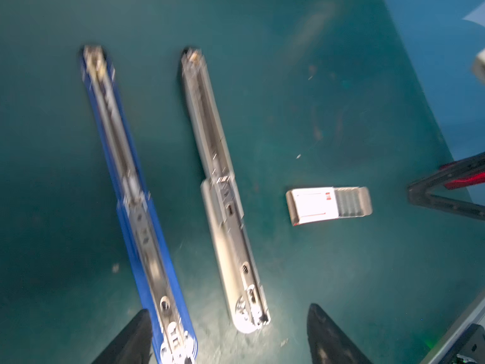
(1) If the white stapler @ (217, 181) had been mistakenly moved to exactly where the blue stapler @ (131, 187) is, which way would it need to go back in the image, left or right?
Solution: Right.
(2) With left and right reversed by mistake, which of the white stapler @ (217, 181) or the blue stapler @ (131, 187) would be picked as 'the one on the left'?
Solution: The white stapler.
